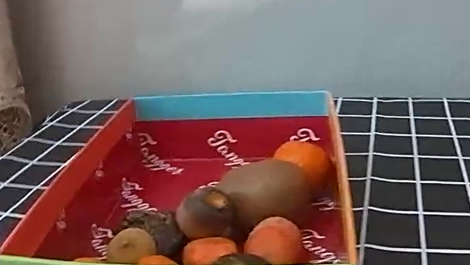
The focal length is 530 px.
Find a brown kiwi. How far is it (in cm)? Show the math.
Pixel: (203, 213)
Opposite edges: (175, 214), (234, 210)
Size in pixels = sqrt((234 - 175)**2 + (214 - 210)**2) = 59 px
Physical size ~ 3.5 cm
Distance = focal length * physical size / size in pixels = 530 * 3.5 / 59 = 31.4 cm
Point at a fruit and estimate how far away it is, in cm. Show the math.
Pixel: (274, 239)
Opposite edges: (252, 229), (304, 253)
Size in pixels = sqrt((304 - 252)**2 + (253 - 229)**2) = 57 px
Physical size ~ 3.1 cm
Distance = focal length * physical size / size in pixels = 530 * 3.1 / 57 = 28.8 cm
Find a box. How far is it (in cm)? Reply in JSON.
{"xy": [164, 146], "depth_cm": 45.0}
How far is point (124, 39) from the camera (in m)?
0.658
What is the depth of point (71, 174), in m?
0.319
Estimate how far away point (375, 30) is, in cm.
58.8
